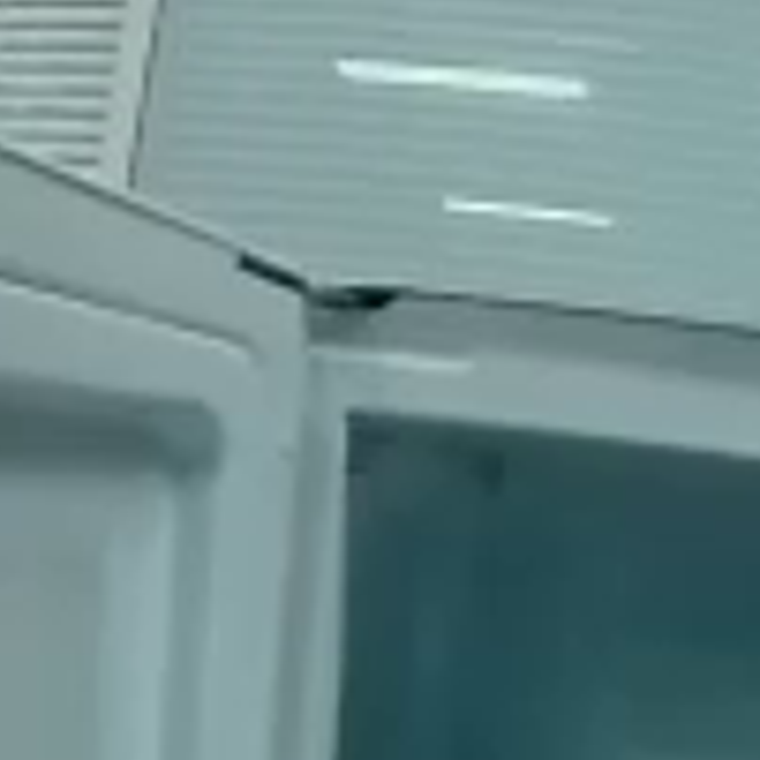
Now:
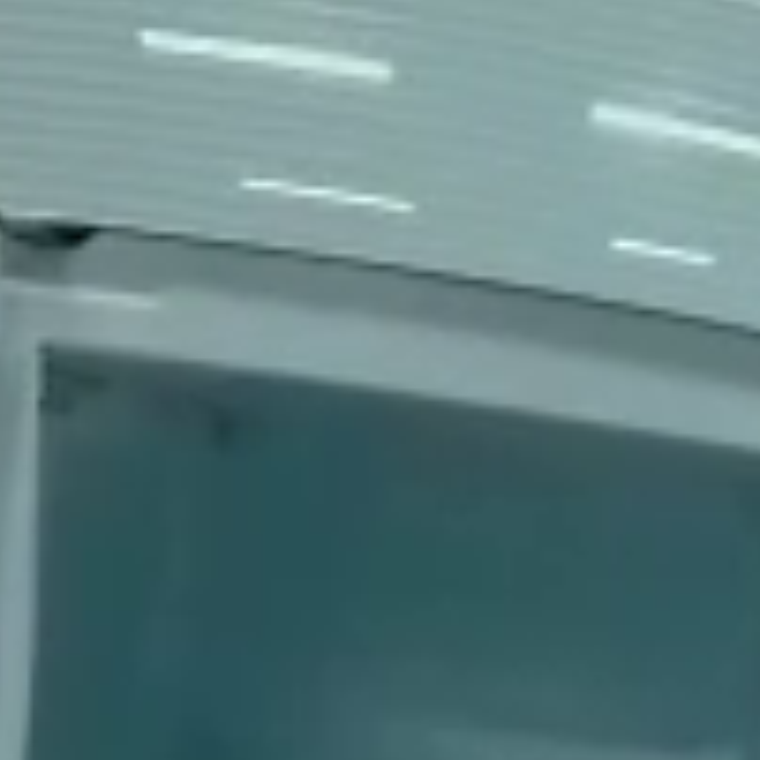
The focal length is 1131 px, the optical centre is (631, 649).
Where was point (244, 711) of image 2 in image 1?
[505, 749]
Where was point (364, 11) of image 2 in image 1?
[568, 34]
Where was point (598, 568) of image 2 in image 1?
out of view
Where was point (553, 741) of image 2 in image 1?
out of view
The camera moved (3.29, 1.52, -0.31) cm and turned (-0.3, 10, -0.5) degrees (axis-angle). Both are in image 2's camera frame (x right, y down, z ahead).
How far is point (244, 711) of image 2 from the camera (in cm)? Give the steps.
Match in image 1: (505, 749)
Lens distortion: too large to triangulate
Estimated depth ~ 55.6 cm
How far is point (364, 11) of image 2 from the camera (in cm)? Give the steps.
Match in image 1: (568, 34)
Lens distortion: too large to triangulate
Estimated depth ~ 90.4 cm
